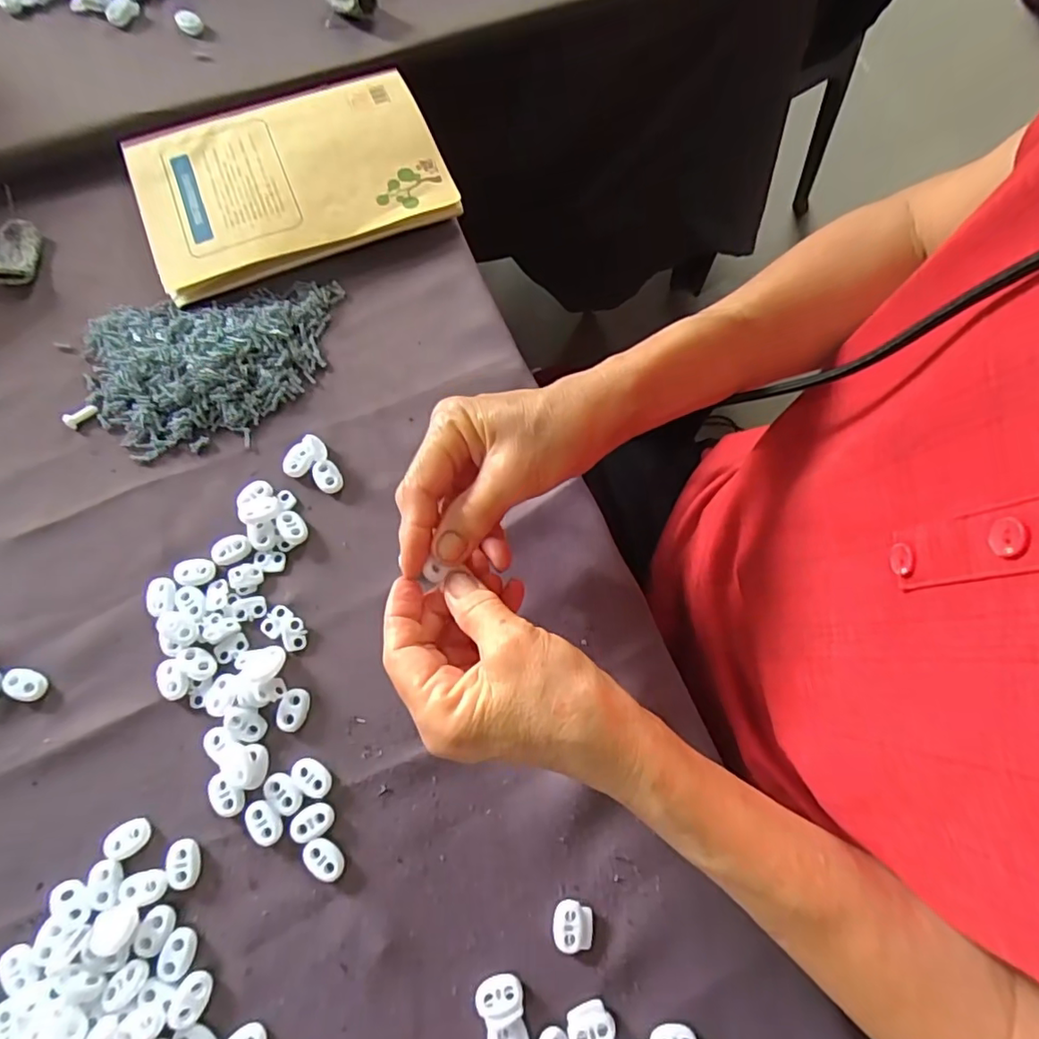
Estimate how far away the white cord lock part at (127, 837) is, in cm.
29.9
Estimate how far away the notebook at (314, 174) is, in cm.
40.8
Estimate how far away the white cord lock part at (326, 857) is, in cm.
29.8
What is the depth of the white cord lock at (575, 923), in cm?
29.1
